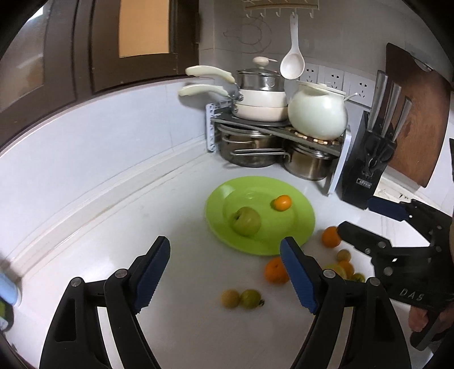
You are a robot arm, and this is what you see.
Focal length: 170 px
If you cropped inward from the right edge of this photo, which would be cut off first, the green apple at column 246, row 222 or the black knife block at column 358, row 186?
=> the black knife block
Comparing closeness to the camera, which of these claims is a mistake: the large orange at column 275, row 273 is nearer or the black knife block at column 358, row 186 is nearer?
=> the black knife block is nearer
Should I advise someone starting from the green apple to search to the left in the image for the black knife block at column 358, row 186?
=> no
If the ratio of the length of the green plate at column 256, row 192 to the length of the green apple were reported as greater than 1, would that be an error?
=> no
